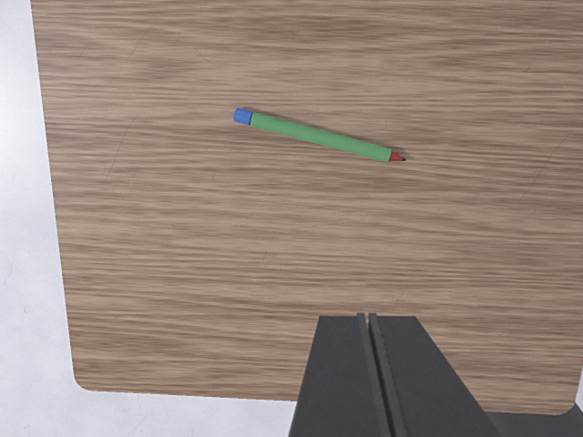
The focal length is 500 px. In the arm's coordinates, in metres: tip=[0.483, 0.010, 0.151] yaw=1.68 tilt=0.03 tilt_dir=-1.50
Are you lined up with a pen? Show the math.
Pen: at (315, 136)
Going straight down, the gripper lands at: (340, 146)
Offset right in the image ≈ -0.017 m
Offset up in the image ≈ 0.007 m
Image right, in the arm's axes = (cos(yaw), sin(yaw)) = (cos(1.68), sin(1.68)) = (-0.109, 0.994)
Image up, in the arm's axes = (-sin(yaw), cos(yaw)) = (-0.994, -0.109)
Move = offset right * image right + offset up * image up = -0.017 * (-0.109, 0.994) + 0.007 * (-0.994, -0.109) = (-0.005, -0.018) m
Target = tip + move = (0.483, 0.010) + (-0.005, -0.018) = (0.478, -0.008) m
Length of the move = sqrt((-0.005)^2 + (-0.018)^2) = 0.019 m
Lined up (within 0.02 m)? 0.019 < 0.02, so yes
